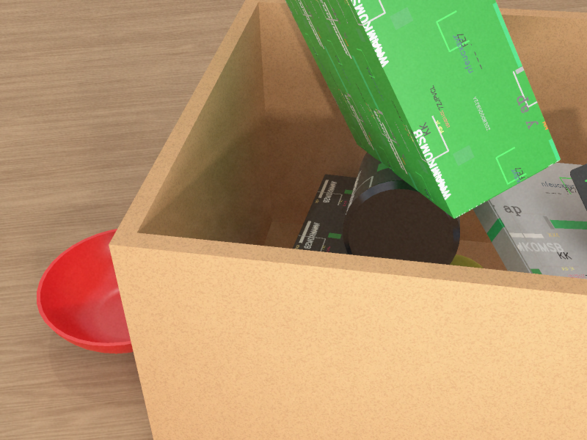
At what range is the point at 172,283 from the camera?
0.411 metres

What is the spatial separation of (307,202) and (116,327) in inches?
7.99

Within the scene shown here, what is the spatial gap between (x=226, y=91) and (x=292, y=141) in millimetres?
151

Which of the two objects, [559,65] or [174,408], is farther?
[559,65]

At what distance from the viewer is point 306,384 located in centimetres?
44.1

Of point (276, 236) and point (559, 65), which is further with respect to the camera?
point (276, 236)

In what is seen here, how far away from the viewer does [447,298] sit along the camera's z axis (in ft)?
1.252

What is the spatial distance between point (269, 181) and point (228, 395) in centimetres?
29.9

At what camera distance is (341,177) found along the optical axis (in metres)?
0.688

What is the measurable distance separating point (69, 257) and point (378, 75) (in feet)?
1.217

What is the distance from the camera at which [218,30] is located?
1.078 m

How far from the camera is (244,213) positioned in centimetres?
64.2

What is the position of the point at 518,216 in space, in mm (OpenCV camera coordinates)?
(145, -2, 521)

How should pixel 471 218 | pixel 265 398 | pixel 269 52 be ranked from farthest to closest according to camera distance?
pixel 471 218 → pixel 269 52 → pixel 265 398

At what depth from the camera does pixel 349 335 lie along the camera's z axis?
1.347 feet

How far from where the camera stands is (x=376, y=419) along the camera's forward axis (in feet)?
1.473

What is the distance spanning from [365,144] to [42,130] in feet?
1.542

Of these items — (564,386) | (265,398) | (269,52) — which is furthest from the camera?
(269,52)

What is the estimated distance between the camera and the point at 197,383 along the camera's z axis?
45.9 centimetres

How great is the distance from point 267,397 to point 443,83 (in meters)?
0.197

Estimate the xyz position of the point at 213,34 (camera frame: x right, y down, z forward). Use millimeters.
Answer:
(-106, -244, 1069)

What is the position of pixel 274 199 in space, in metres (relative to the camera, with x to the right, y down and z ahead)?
(-0.017, -0.019, 0.739)

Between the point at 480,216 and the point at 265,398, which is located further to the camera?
the point at 480,216
